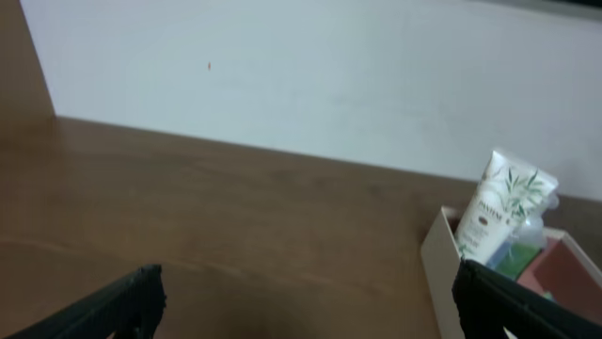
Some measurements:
Operator: Figure out whether the white tube at pixel (x=514, y=188) lies left or right of the hand.
Robot: right
Operator: what depth is the white tube at pixel (x=514, y=188) at
(in centimetres) Leave out the unit.
Robot: 35.1
